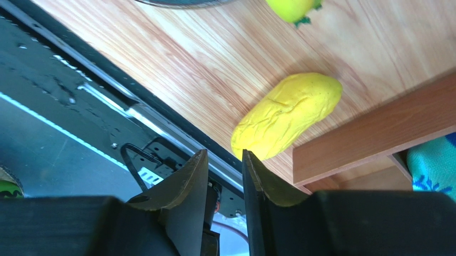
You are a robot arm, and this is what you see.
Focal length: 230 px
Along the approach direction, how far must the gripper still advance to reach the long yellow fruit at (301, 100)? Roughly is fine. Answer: 2 inches.
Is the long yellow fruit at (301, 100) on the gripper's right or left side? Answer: Right.
